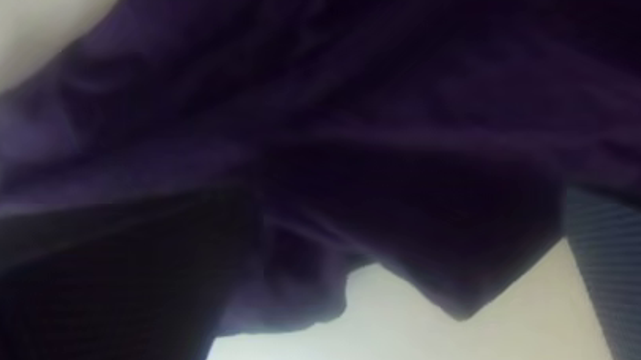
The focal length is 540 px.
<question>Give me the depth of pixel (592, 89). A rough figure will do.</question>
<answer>16 centimeters</answer>
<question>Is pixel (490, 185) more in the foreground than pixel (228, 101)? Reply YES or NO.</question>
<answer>YES</answer>
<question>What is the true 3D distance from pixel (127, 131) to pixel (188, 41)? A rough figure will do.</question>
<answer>8 centimeters</answer>
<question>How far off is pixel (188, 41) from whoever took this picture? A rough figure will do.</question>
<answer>27 centimeters</answer>
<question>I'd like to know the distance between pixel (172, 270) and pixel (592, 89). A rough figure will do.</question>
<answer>15 centimeters</answer>
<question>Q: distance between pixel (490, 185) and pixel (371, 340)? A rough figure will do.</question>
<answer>16 centimeters</answer>
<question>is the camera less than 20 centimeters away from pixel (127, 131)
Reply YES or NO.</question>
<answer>NO</answer>
